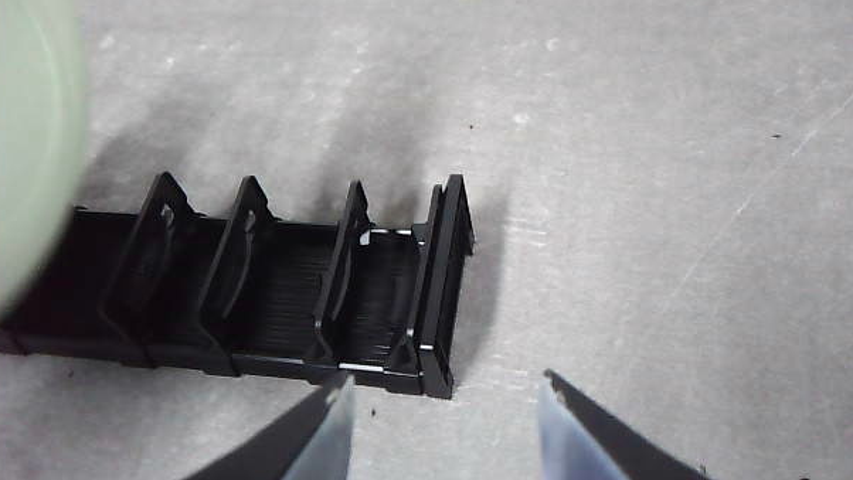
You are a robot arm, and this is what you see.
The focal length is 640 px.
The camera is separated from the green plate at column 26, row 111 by 10.0 inches.
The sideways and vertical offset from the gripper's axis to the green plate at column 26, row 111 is 6.6 inches left and 1.4 inches up.
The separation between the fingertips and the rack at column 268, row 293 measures 13.4 inches.
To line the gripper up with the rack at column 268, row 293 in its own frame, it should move 4.9 inches left and 4.2 inches down.
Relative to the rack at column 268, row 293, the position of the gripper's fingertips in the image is lower.
